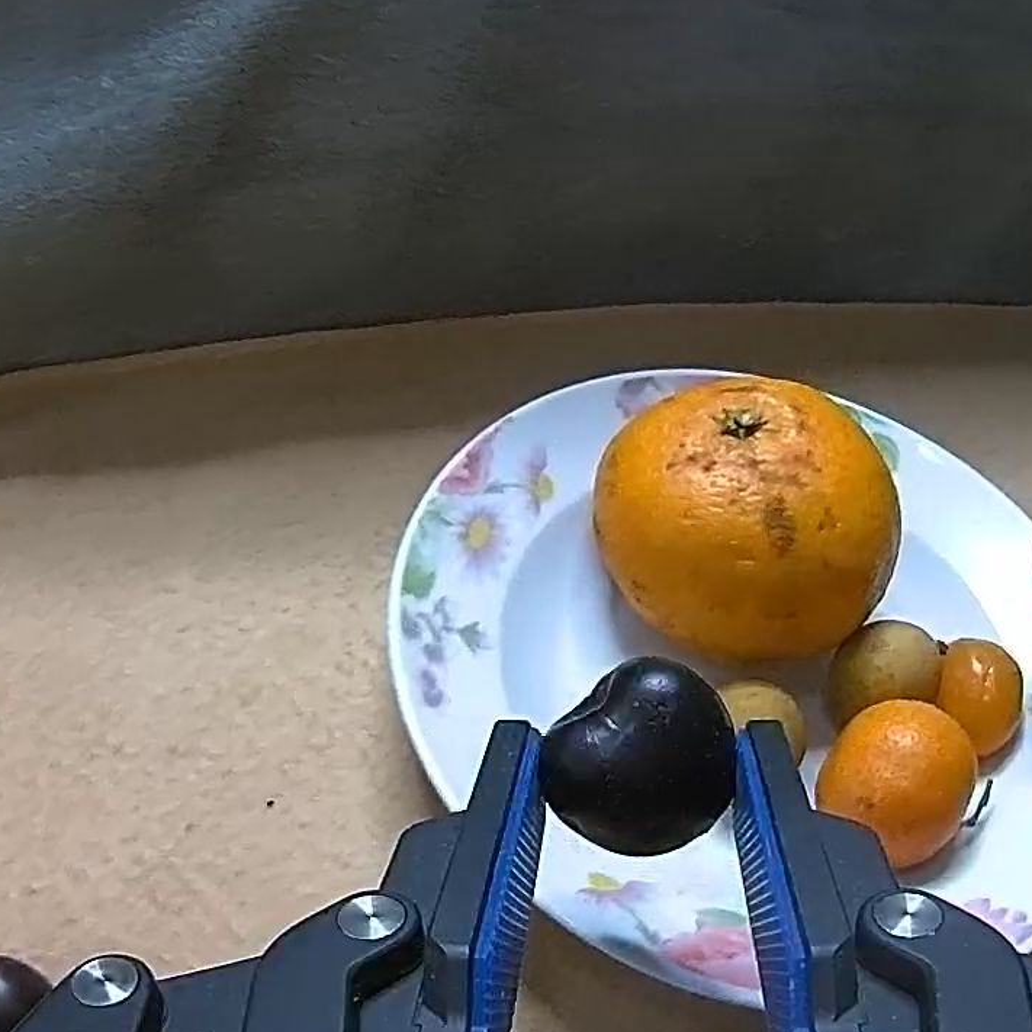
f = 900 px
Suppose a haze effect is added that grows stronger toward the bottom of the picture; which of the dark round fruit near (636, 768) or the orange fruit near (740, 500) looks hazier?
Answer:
the dark round fruit
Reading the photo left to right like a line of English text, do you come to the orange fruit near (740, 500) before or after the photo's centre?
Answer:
after
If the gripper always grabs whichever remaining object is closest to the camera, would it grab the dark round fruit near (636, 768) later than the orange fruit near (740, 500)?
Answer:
no
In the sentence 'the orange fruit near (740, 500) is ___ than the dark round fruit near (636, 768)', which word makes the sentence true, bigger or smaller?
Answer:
bigger
